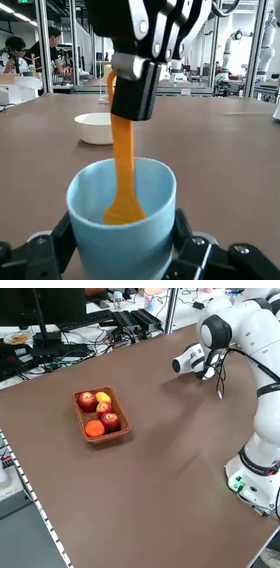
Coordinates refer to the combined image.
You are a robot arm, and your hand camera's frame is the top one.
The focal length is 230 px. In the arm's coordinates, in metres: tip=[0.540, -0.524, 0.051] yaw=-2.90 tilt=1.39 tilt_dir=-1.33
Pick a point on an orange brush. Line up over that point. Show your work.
Orange brush: at (122, 168)
Where the gripper would land: (127, 216)
Gap right in the image ~ -0.002 m
Gap up in the image ~ 0.000 m
Image right, in the arm's axes = (cos(yaw), sin(yaw)) = (cos(-2.90), sin(-2.90)) = (-0.971, -0.239)
Image up, in the arm's axes = (-sin(yaw), cos(yaw)) = (0.239, -0.971)
Move = gap right * image right + gap up * image up = -0.002 * (-0.971, -0.239) + 0.000 * (0.239, -0.971) = (0.002, 0.000) m
Target = tip + move = (0.540, -0.524) + (0.002, 0.000) = (0.542, -0.524) m
Length of the move = sqrt(0.002**2 + 0.000**2) = 0.002 m
Lined up before the move (within 0.02 m)? 0.002 < 0.02, so yes
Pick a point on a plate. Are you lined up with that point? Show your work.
Plate: at (95, 127)
Where the gripper would land: (127, 216)
Gap right in the image ~ -0.082 m
Gap up in the image ~ 0.295 m
Image right, in the arm's axes = (cos(yaw), sin(yaw)) = (cos(-2.90), sin(-2.90)) = (-0.971, -0.239)
Image up, in the arm's axes = (-sin(yaw), cos(yaw)) = (0.239, -0.971)
Move = gap right * image right + gap up * image up = -0.082 * (-0.971, -0.239) + 0.295 * (0.239, -0.971) = (0.150, -0.267) m
Target = tip + move = (0.540, -0.524) + (0.150, -0.267) = (0.690, -0.791) m
Length of the move = sqrt(0.150**2 + (-0.267)**2) = 0.306 m
Lined up (within 0.02 m)? 0.306 >= 0.02, so no
